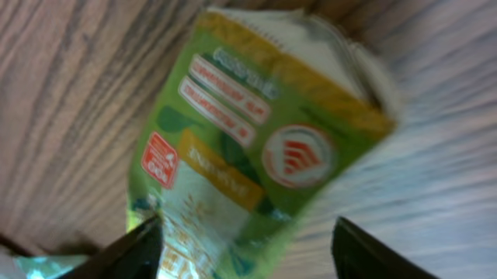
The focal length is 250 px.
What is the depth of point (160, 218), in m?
0.094
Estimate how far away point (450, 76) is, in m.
0.084
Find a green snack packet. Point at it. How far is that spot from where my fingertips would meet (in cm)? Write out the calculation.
Where the fingertips would meet: at (245, 230), depth ≈ 9.5 cm
Green snack packet: at (266, 121), depth ≈ 6.9 cm
Forward = object depth - fingertip depth = 6.9 - 9.5 = -2.6 cm
Right of the fingertips ≈ 0.6 cm
Down from the fingertips ≈ -4.0 cm
Distance = √(forward² + right² + down²) = √((-2.6)² + 0.6² + (-4.0)²) = 4.8 cm
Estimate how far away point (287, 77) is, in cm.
6.5
